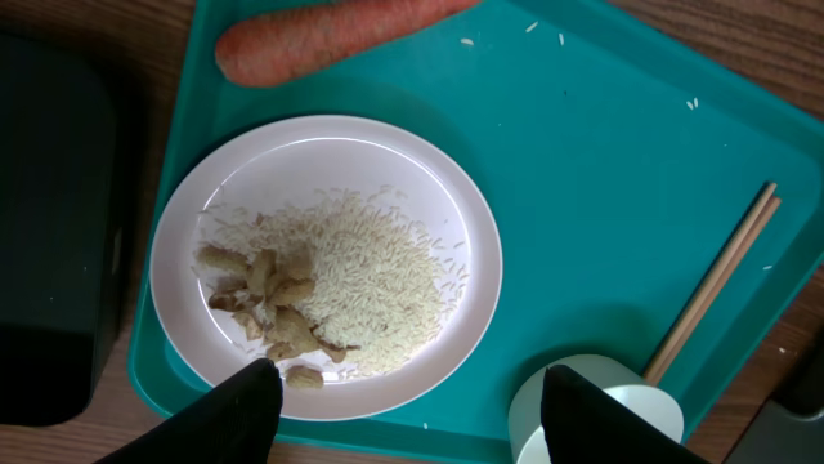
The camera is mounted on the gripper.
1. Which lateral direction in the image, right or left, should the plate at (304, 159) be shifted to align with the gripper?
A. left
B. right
B. right
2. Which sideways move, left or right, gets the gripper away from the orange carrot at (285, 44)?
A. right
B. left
A. right
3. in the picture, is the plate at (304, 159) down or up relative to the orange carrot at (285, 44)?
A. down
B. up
A. down
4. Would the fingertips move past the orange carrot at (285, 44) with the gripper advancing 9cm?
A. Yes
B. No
B. No
